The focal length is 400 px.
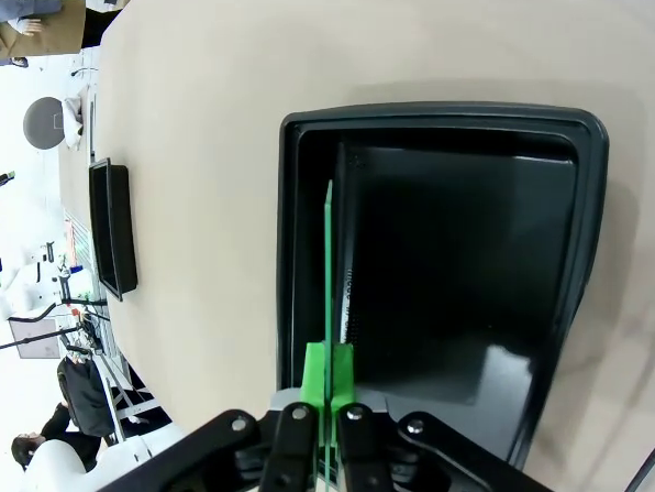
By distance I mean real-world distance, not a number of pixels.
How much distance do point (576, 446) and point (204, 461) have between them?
0.468 ft

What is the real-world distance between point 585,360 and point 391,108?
0.393ft

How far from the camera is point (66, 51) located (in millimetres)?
1720

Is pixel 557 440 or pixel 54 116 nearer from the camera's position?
pixel 557 440

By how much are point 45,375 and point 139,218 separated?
284.5cm

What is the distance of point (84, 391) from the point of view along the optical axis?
147.8cm

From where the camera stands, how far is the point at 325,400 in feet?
0.38

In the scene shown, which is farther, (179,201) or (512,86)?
(179,201)

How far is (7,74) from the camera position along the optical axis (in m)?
2.01

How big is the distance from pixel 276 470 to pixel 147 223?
40.8 centimetres

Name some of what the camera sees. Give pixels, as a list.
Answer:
- BCB [328,272]

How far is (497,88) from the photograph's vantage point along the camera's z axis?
0.14 metres

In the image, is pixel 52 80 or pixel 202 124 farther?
pixel 52 80

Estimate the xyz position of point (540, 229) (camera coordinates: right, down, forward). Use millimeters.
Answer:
(78, -7, 131)

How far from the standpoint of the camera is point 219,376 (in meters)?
0.34

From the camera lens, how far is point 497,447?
149 mm

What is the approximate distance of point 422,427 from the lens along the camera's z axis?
0.10 meters

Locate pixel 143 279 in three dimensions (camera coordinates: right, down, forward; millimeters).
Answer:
(-237, 41, 469)
